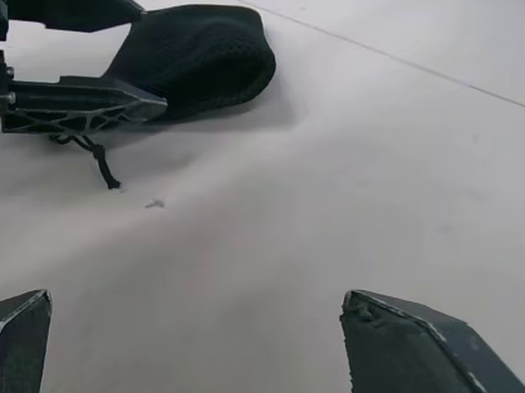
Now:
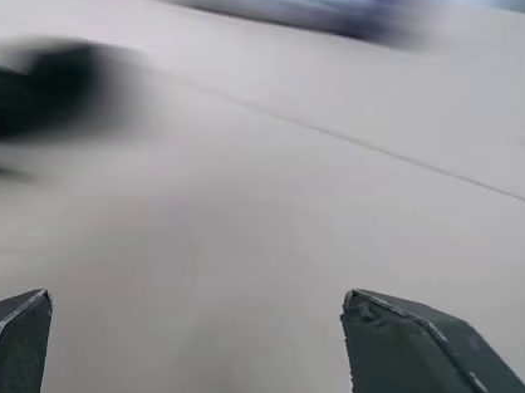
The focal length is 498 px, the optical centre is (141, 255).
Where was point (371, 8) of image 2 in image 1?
out of view
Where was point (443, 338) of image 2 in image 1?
on the gripper
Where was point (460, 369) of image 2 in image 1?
on the gripper
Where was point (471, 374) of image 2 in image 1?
on the gripper
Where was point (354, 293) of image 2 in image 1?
on the gripper
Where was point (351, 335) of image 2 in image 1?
on the gripper
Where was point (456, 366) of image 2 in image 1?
on the gripper
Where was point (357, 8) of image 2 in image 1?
out of view
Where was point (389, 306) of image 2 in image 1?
on the gripper
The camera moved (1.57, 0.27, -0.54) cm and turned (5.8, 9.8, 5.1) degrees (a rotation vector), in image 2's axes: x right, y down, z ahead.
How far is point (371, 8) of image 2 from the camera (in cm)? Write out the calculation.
Same point in image 1: out of view, so can't triangulate
Estimated depth: about 44.2 cm
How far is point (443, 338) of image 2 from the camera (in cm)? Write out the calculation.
Same point in image 1: it moves with the camera, so can't triangulate
Estimated depth: about 7.0 cm
